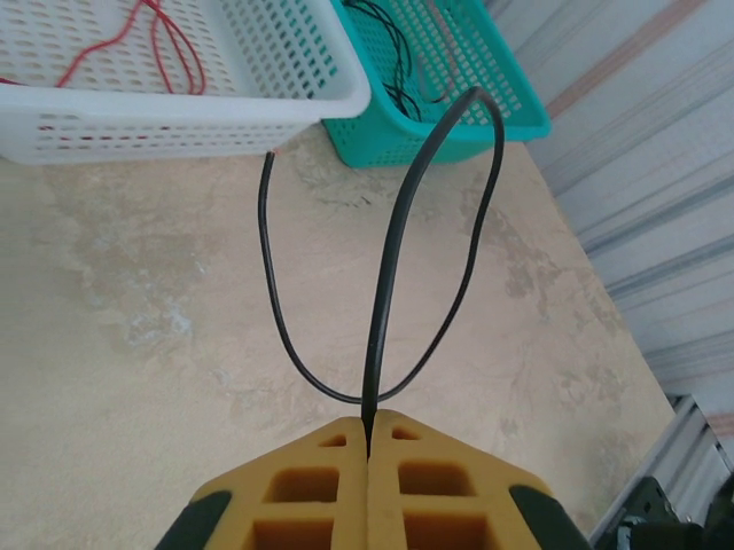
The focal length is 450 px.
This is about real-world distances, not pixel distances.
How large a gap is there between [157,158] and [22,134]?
0.094 m

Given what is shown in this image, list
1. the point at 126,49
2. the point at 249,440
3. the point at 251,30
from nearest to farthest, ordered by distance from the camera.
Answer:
the point at 249,440
the point at 126,49
the point at 251,30

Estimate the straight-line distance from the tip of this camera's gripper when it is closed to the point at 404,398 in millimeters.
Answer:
285

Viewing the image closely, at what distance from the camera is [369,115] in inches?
14.45

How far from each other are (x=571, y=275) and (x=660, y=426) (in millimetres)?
220

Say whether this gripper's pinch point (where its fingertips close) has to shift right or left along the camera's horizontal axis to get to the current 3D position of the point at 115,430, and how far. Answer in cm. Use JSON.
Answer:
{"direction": "left", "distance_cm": 14.0}

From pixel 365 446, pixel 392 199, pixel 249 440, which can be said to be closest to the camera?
pixel 365 446

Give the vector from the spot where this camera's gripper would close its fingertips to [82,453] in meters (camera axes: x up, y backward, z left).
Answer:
(-0.063, -0.144, 0.152)

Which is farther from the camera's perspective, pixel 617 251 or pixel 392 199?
pixel 617 251

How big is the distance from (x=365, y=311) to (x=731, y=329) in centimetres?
53.7

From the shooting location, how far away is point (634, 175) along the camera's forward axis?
0.643 metres

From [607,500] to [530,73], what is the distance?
24.49 inches

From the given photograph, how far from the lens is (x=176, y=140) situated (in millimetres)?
295

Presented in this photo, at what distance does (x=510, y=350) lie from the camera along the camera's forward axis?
1.534 ft

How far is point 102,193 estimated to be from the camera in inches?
11.87

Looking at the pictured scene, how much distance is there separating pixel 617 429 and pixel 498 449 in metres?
0.209

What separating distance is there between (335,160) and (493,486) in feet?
1.323

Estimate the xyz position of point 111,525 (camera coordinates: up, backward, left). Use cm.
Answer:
(-13.3, -23.2, 13.2)

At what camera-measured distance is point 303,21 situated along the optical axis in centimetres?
36.1

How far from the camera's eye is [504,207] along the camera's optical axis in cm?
57.4

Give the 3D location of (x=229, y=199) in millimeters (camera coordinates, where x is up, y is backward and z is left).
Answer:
(57, -355, 105)

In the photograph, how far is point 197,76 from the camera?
38.0 cm

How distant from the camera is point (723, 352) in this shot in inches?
23.81

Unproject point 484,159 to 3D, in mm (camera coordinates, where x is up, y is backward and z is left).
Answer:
(151, -598, -164)

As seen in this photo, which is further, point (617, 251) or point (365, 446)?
point (617, 251)

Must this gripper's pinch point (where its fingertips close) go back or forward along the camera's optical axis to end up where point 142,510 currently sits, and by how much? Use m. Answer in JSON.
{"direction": "forward", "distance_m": 0.148}
